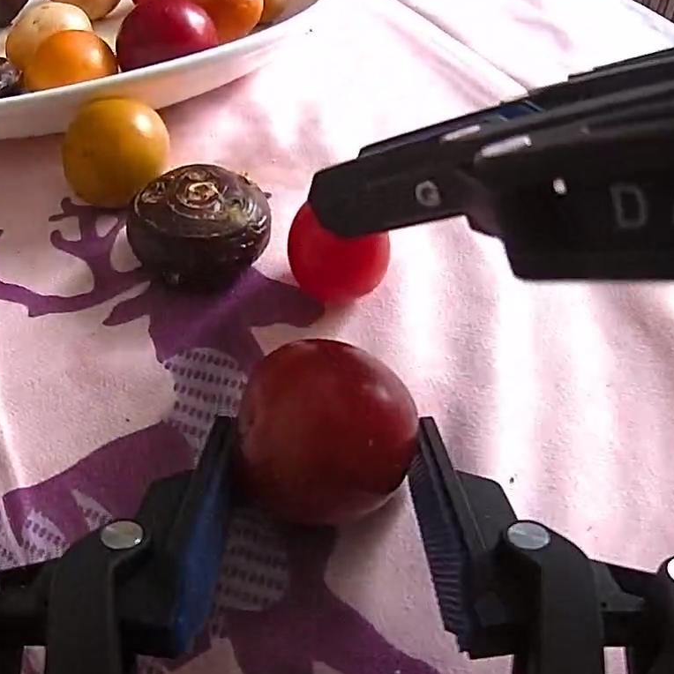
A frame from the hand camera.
To put the red fruit at pixel (328, 426) where the white plate at pixel (44, 111) is, should it go right or left in the photo?

Left.

Looking at the gripper camera image, is the red fruit at pixel (328, 426) narrower than 3 inches?

Yes.

Quick one: in the image, is the white plate at pixel (44, 111) down or up from the red fruit at pixel (328, 426)?

Up.

To get to the white plate at pixel (44, 111), which way along the depth axis does the red fruit at pixel (328, 426) move, closer to the camera or farther from it?

Farther.

